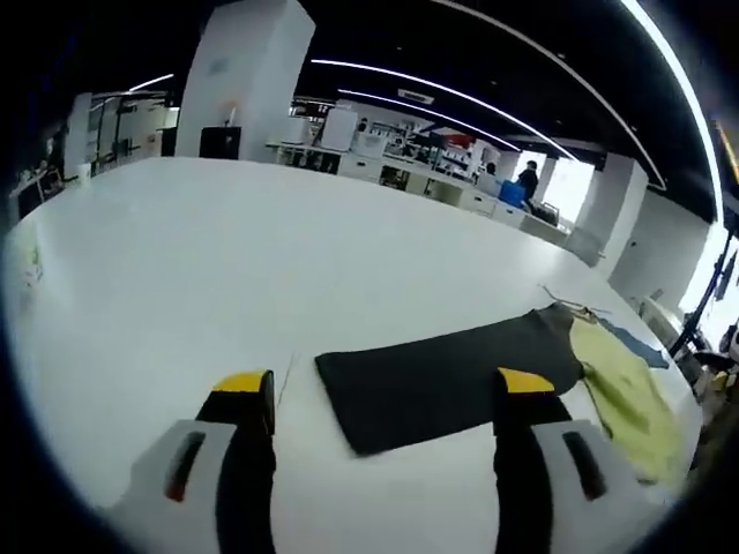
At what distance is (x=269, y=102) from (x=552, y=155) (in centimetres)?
648.4

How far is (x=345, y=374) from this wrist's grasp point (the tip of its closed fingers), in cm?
7.1

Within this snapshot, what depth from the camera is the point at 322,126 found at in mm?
1983

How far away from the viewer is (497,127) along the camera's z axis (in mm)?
5148

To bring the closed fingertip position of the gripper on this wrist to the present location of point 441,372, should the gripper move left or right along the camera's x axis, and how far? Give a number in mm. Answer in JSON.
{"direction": "right", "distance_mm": 59}

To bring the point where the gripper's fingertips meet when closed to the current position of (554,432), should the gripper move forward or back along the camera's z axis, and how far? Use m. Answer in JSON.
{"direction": "back", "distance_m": 0.075}

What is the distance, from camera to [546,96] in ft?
7.858

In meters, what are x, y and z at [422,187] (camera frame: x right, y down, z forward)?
(0.866, -1.762, 4.817)

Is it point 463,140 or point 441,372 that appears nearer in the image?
point 441,372

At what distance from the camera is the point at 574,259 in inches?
35.84

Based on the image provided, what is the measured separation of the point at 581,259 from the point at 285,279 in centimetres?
326.5

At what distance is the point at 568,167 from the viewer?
4203 millimetres

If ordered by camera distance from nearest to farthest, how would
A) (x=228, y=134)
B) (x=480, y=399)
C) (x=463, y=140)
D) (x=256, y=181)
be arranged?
(x=480, y=399), (x=256, y=181), (x=228, y=134), (x=463, y=140)

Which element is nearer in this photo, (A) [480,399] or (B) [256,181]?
(A) [480,399]

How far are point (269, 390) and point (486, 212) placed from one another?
2565 millimetres

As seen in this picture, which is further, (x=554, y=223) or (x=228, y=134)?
(x=554, y=223)

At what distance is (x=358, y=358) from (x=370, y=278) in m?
0.146

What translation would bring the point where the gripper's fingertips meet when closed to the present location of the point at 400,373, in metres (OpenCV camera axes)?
(0.019, 0.037, 0.072)

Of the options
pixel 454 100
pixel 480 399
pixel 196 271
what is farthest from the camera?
pixel 454 100

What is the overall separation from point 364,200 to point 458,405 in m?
0.600

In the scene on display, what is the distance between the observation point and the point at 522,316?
318 millimetres

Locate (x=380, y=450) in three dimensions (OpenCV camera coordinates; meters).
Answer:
(0.000, 0.120, 0.131)

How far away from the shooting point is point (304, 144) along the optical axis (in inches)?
81.13

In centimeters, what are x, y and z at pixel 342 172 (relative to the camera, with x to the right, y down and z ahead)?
(-35.1, -91.6, 209.3)

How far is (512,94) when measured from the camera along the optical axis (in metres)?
2.961

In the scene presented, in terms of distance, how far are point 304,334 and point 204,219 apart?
336 mm

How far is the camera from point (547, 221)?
8.006 feet
